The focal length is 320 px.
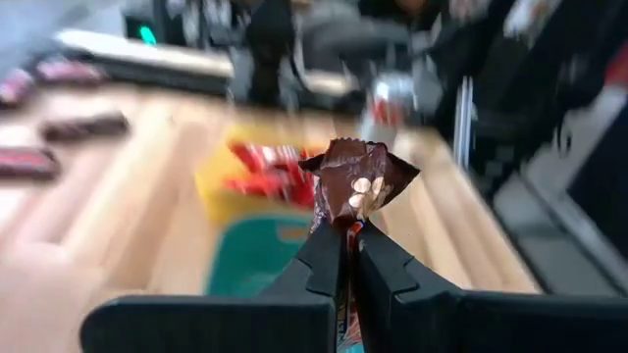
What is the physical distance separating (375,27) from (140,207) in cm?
187.3

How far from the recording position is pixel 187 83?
57.0 cm

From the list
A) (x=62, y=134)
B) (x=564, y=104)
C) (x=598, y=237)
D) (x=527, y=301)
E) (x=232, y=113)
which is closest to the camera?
(x=527, y=301)

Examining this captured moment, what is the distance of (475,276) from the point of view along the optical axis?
1.285 feet

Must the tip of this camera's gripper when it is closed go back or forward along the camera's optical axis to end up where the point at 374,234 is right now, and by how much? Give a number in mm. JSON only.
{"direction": "back", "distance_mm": 21}

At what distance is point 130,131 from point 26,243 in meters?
0.204

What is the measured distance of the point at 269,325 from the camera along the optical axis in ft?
0.116

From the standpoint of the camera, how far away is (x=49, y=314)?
26.1cm

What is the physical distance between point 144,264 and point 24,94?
348 mm

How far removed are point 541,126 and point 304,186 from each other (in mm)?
599

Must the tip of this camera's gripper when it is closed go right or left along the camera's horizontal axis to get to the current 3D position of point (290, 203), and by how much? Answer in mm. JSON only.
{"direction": "left", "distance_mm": 37}

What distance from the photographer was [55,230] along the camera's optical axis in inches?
12.53

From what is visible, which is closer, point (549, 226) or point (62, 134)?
point (62, 134)

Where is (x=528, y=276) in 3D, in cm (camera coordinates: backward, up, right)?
(-41.1, -12.6, 27.7)

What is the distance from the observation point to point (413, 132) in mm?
645

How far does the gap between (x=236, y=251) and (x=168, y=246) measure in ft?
0.325

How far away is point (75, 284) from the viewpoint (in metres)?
0.283

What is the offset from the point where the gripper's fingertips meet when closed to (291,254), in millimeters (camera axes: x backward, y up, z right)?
(-201, -54, -34)

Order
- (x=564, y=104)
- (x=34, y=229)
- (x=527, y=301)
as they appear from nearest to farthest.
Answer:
(x=527, y=301)
(x=34, y=229)
(x=564, y=104)

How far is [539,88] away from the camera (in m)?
0.670

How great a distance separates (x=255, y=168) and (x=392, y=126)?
236mm

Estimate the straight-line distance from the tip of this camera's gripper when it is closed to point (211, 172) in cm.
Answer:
28.3

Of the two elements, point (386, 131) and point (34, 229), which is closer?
point (34, 229)

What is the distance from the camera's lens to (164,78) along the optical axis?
56.6 cm

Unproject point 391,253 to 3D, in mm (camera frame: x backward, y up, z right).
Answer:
(-77, -18, 18)

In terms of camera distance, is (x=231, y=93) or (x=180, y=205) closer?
(x=180, y=205)

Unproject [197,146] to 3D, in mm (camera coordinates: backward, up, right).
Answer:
(-466, 48, -174)
